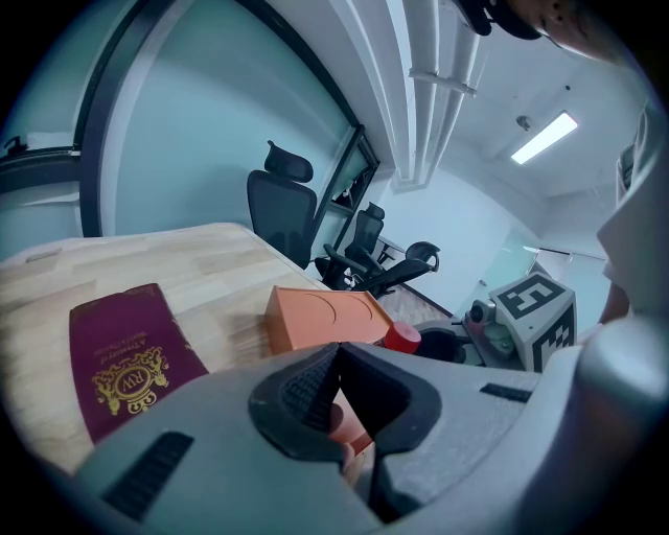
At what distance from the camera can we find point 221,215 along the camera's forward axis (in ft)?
2.62

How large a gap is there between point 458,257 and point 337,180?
2.69 metres

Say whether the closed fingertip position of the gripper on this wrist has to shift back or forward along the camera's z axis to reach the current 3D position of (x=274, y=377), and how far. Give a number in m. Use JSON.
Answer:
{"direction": "back", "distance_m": 0.054}

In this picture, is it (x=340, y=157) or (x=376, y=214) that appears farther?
(x=376, y=214)

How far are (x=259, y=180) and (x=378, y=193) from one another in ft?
6.49

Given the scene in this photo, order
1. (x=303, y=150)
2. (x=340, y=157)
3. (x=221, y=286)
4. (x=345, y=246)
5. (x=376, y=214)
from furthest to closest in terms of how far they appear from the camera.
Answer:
1. (x=345, y=246)
2. (x=376, y=214)
3. (x=340, y=157)
4. (x=303, y=150)
5. (x=221, y=286)

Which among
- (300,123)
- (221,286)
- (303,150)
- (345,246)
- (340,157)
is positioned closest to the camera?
(221,286)

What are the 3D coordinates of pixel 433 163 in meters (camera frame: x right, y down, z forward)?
(1.247, -1.332, 1.646)

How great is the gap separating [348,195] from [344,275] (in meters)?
1.49

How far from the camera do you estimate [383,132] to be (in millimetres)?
1200

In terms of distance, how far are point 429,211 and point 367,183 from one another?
139.9cm

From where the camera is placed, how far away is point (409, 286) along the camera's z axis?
3.05 m

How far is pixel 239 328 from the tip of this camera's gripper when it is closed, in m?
0.23

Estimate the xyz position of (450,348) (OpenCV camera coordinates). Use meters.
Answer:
(0.122, 0.089, 0.138)

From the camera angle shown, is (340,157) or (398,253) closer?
(340,157)

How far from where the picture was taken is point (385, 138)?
1.30m

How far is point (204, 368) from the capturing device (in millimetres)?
139

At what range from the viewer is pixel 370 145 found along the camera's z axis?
5.303 ft

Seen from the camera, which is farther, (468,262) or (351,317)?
(468,262)

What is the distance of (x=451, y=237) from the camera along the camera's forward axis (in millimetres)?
2600

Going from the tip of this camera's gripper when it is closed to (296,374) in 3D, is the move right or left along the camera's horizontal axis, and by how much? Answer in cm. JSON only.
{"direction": "left", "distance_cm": 2.6}

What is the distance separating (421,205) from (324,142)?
7.562 ft

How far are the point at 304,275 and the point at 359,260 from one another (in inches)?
52.37

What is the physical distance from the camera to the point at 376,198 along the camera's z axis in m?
2.19

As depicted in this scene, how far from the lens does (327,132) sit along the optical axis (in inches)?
43.00

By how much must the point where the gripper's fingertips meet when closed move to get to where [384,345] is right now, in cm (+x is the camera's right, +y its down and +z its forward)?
(3.5, 1.9, 2.3)

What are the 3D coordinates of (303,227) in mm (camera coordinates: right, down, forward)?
(-208, -245, 963)
